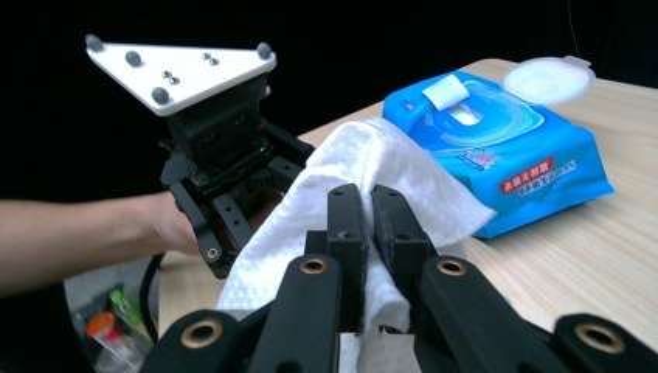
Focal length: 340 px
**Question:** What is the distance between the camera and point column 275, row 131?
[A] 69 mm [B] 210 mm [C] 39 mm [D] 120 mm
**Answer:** [B]

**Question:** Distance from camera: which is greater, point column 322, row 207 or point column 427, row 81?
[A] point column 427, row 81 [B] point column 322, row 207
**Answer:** [A]

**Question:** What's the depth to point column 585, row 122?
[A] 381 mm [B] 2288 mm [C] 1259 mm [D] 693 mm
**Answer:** [A]

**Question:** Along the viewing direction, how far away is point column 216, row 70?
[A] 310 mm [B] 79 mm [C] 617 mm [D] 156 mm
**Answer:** [D]

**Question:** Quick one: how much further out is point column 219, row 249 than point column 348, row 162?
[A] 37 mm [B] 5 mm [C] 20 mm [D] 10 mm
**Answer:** [A]

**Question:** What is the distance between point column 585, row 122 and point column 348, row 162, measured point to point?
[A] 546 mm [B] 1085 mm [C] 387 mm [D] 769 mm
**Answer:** [C]

